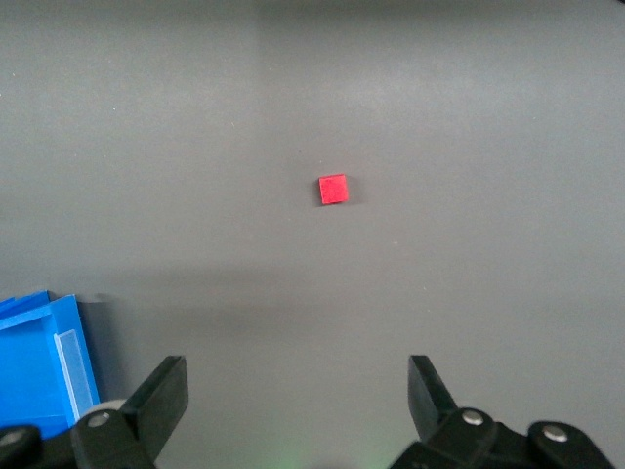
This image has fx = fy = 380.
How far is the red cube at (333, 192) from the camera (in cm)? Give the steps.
Real span ≈ 4.0 cm
Opposite edges: (332, 174), (335, 203)
Apparent span = √((335 - 332)² + (203 - 174)²) = 29 px
Distance from the camera = focal length × real span / apparent span = 380 × 4.0 / 29 = 52.4 cm
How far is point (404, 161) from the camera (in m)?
0.55
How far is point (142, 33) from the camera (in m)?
0.52
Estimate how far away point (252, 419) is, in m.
0.63
